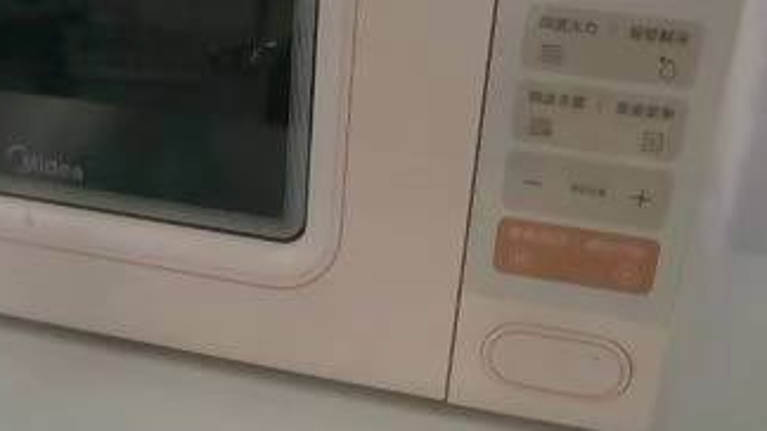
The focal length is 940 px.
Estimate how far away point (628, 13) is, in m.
0.310
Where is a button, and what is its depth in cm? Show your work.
Location: (529, 356)
Edge pixels: (484, 348), (631, 375)
Size in pixels = √((631 - 484)² + (375 - 348)²) = 149 px
Physical size ≈ 5.7 cm
Depth = focal length × physical size / size in pixels = 940 × 5.7 / 149 = 36.0 cm
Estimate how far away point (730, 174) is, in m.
0.632
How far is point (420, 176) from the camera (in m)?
0.348
